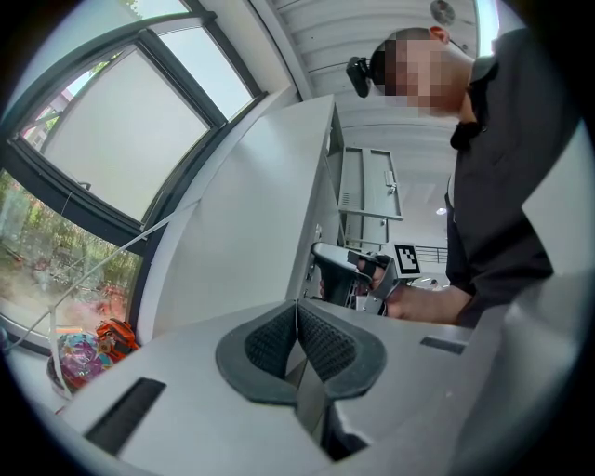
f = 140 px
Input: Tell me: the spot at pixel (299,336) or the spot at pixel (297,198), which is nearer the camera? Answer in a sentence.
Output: That's the spot at pixel (299,336).
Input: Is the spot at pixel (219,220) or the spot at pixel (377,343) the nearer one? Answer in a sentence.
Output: The nearer one is the spot at pixel (377,343).
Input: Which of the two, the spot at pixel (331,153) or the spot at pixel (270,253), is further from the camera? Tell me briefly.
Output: The spot at pixel (331,153).
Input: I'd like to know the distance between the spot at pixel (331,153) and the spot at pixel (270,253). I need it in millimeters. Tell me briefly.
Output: 715 mm or so.
